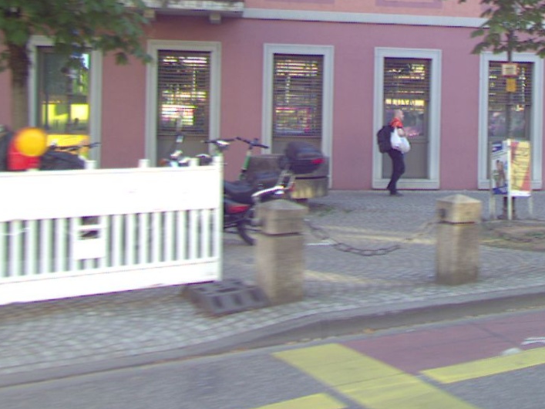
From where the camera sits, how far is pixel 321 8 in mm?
15891

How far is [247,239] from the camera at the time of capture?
9.06 metres

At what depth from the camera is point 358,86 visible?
53.1 feet

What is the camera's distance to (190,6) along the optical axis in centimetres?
1539

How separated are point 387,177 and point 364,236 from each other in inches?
240

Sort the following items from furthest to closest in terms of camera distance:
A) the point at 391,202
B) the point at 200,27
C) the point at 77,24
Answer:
the point at 200,27 → the point at 391,202 → the point at 77,24

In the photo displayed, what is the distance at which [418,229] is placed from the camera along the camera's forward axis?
31.9ft

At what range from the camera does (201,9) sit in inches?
620

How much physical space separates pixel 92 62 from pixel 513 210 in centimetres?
885

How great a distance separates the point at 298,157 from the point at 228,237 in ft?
4.08

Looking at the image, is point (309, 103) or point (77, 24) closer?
point (77, 24)

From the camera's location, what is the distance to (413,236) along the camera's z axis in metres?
9.32

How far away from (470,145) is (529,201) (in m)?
2.95

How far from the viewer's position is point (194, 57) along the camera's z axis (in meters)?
16.1

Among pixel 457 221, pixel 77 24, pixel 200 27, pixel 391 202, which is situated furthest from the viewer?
pixel 200 27

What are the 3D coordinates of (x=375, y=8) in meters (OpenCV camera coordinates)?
(2.22, -4.05, 15.96)

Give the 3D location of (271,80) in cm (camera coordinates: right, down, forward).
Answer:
(1, -256, 1626)

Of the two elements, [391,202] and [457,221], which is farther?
[391,202]

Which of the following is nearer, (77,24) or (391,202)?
(77,24)

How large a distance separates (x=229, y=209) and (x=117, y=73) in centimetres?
783

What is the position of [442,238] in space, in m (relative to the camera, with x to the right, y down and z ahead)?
(1.53, 0.29, 6.77)

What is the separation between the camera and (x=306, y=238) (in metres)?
9.05

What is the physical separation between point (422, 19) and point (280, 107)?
11.9 ft
